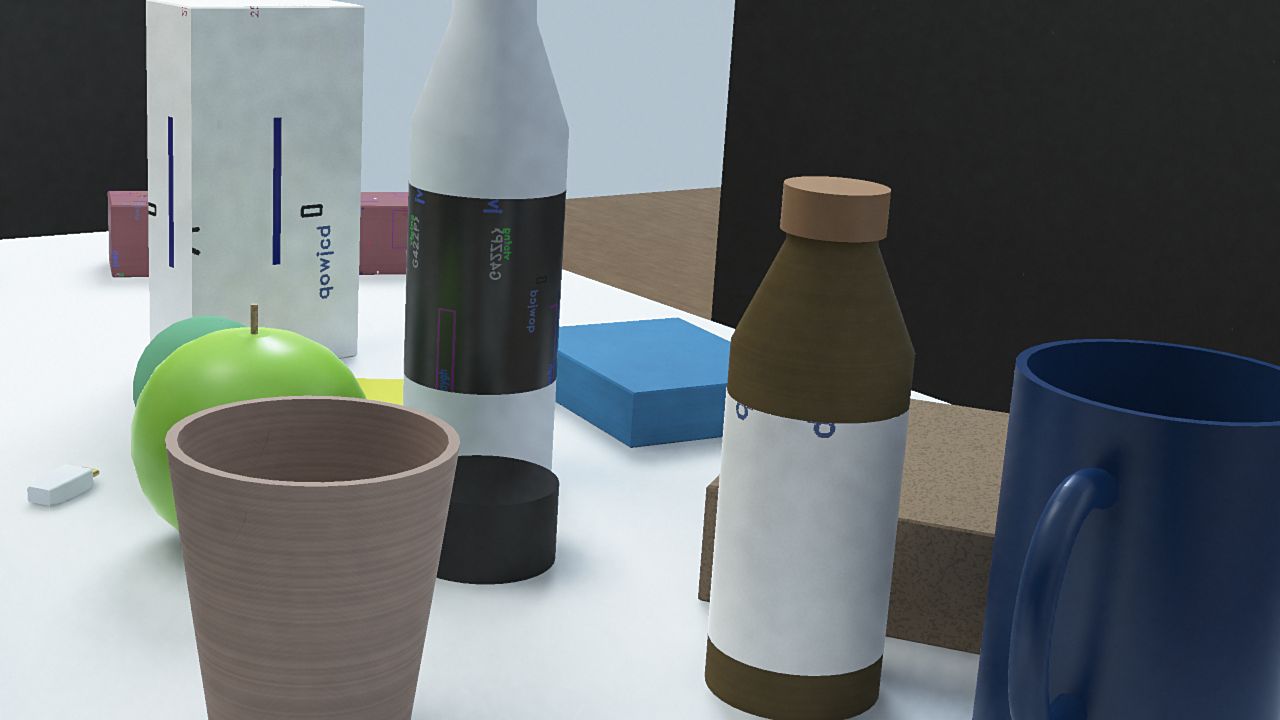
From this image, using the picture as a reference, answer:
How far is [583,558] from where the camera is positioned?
62.4cm

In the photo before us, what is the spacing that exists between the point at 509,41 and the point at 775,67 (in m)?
0.74

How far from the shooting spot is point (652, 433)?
749 millimetres

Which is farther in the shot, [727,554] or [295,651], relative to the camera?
[727,554]

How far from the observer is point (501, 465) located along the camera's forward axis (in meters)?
0.63

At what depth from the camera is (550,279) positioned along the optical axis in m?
0.67

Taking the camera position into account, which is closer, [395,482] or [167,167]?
[395,482]

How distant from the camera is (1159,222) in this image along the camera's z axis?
110.7 centimetres

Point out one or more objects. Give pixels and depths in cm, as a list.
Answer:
- mug (1142,542): 44.9 cm
- cap (499,521): 59.0 cm

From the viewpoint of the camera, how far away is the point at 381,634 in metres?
0.45

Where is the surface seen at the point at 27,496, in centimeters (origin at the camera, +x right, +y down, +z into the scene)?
(-22.1, 4.9, 64.0)

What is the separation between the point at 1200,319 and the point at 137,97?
76.0 centimetres

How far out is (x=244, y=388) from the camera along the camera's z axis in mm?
575

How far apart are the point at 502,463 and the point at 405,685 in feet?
0.55

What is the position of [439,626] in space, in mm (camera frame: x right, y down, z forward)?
(-63, 84, 561)

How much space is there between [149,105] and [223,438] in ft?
1.14

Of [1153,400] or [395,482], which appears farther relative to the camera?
[1153,400]

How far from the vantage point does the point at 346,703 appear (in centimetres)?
45.6
